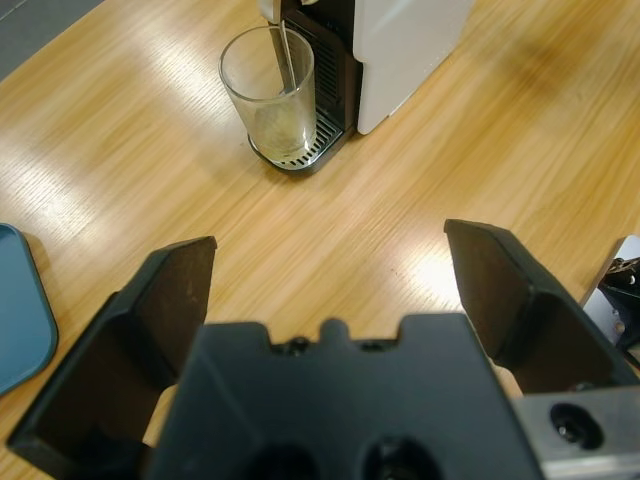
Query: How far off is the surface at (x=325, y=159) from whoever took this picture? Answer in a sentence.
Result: The estimated depth of the surface at (x=325, y=159) from the camera is 12.2 in.
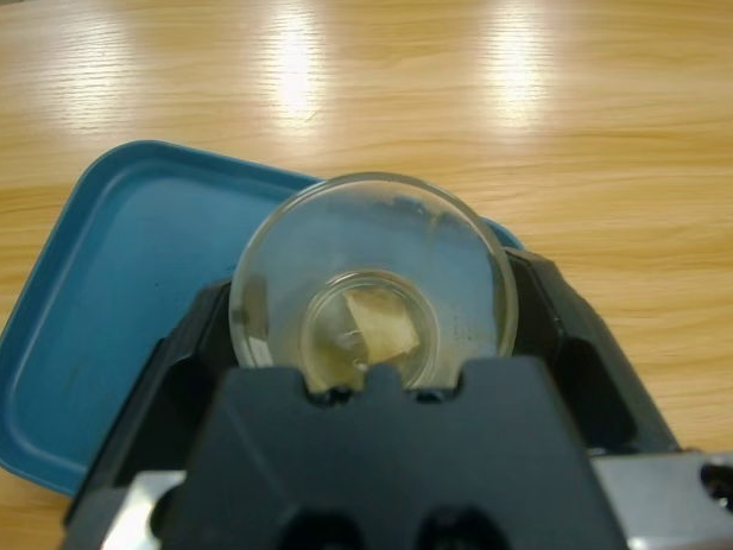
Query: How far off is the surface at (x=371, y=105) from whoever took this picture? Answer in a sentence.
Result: The estimated depth of the surface at (x=371, y=105) from the camera is 8.6 in.
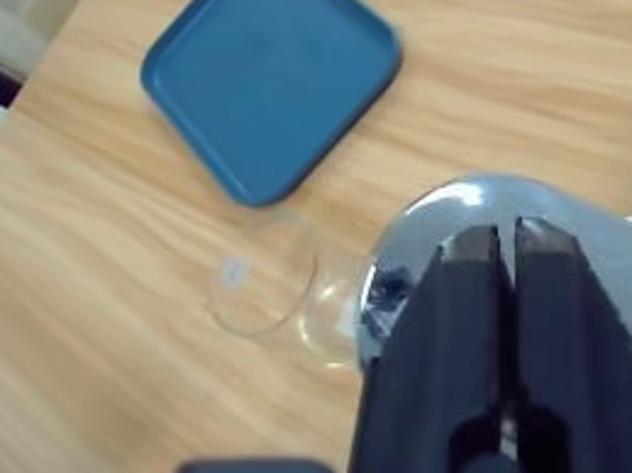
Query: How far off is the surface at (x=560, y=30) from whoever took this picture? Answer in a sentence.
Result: The estimated depth of the surface at (x=560, y=30) from the camera is 17.7 in.
